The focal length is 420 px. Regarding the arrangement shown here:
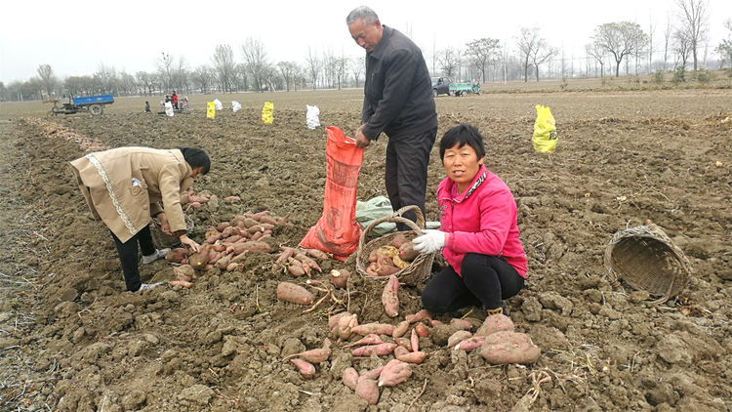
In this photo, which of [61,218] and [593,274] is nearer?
[593,274]

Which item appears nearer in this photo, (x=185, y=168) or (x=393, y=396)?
(x=393, y=396)

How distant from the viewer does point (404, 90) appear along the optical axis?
121 inches

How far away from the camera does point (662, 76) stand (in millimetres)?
23922

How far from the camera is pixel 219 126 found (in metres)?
12.3

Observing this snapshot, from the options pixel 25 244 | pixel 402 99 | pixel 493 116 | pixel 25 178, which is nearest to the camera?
pixel 402 99

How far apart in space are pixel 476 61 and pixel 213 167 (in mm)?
61730

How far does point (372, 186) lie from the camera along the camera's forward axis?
521 cm

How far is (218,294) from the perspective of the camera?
9.57 ft

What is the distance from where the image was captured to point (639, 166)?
5176 mm

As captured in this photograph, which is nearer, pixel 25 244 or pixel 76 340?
pixel 76 340

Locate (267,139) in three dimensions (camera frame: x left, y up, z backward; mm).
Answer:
(2086, 1422, -8844)

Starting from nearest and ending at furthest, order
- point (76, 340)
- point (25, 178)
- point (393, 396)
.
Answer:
1. point (393, 396)
2. point (76, 340)
3. point (25, 178)

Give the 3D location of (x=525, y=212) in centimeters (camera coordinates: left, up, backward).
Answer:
(-152, -6, -396)

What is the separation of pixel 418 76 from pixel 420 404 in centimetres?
232

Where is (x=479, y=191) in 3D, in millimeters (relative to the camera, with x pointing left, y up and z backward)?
(-619, 77, -2266)

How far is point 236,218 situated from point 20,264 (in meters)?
1.81

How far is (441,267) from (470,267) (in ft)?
2.95

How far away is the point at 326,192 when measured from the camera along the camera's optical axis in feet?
11.0

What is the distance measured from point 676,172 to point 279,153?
577 cm

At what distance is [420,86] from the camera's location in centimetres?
322

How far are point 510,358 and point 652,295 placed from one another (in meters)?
1.34

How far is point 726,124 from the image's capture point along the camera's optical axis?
23.0 ft
